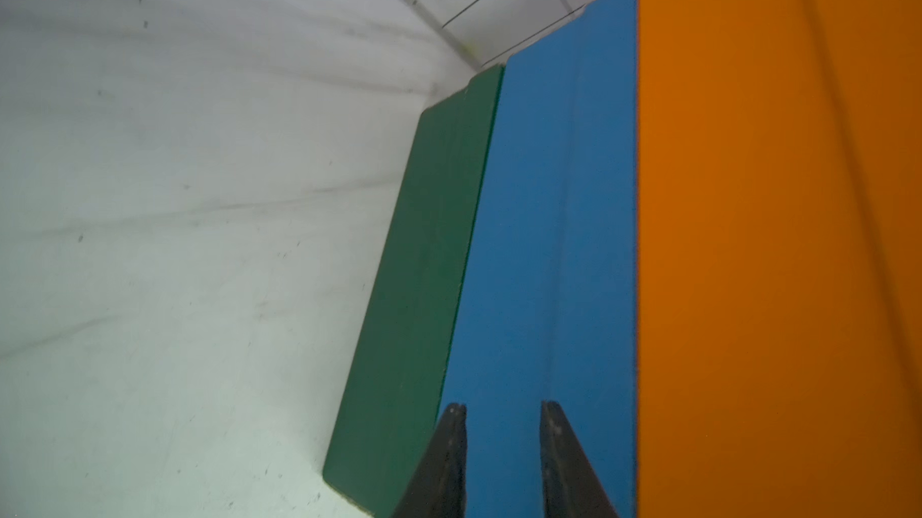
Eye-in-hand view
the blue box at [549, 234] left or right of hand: right
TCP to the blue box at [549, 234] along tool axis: 119 mm
